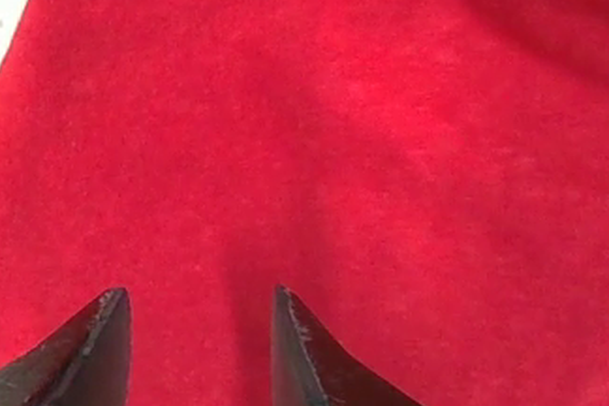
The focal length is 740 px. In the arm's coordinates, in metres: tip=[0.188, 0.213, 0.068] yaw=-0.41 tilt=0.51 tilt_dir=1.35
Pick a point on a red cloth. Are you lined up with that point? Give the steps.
Red cloth: at (453, 51)
Where the gripper would land: (228, 211)
Error right in the image ≈ 0.055 m
Error up in the image ≈ 0.044 m
Image right, in the arm's axes = (cos(yaw), sin(yaw)) = (cos(-0.41), sin(-0.41)) = (0.917, -0.399)
Image up, in the arm's axes = (-sin(yaw), cos(yaw)) = (0.399, 0.917)
Move = error right × image right + error up × image up = 0.055 × (0.917, -0.399) + 0.044 × (0.399, 0.917) = (0.068, 0.018) m
Target = tip + move = (0.188, 0.213) + (0.068, 0.018) = (0.256, 0.231) m
Length of the move = √(0.068² + 0.018²) = 0.070 m
Lined up (within 0.02 m)? 0.070 ≥ 0.02, so no
